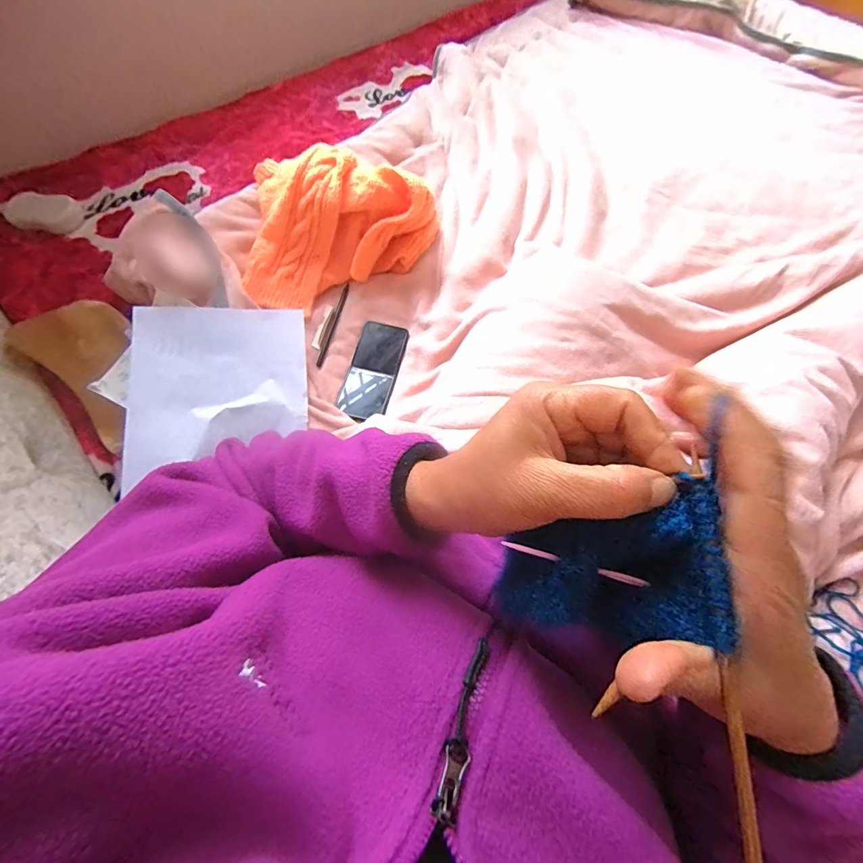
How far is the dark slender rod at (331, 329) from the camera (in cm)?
64.9
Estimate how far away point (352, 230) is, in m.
0.575
